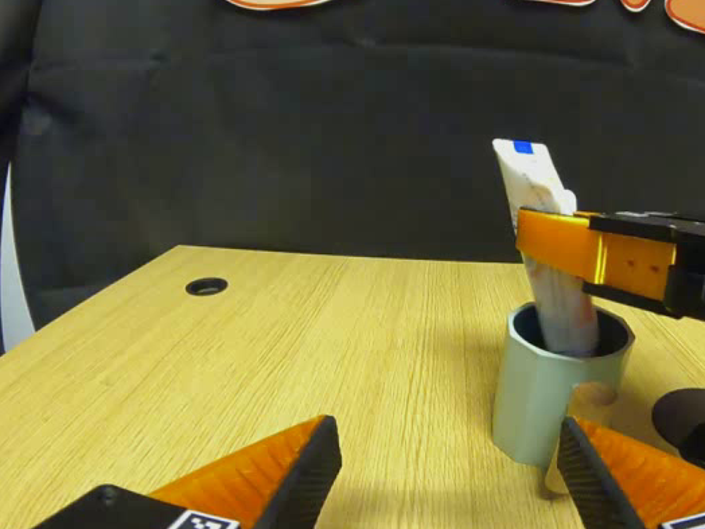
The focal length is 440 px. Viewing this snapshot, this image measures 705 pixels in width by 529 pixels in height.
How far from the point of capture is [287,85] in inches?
20.22

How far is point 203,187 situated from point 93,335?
29.6cm

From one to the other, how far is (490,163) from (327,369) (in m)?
0.354

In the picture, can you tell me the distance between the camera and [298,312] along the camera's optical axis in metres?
0.481

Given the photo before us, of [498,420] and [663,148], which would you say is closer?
[498,420]

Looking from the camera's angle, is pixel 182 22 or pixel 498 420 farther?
pixel 182 22

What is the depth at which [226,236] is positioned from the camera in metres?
0.649

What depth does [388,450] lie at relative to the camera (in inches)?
10.96

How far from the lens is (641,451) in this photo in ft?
0.325

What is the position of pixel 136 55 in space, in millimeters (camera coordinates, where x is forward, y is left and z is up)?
(522, 349, 339)

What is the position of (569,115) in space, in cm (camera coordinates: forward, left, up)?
(46.3, -26.8, 21.7)

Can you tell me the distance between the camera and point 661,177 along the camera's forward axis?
47.6 centimetres

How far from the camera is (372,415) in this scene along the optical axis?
317 mm

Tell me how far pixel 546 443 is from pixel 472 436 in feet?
0.211

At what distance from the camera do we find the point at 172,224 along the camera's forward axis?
65.5 centimetres

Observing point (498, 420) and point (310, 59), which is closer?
point (498, 420)

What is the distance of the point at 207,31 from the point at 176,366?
477mm
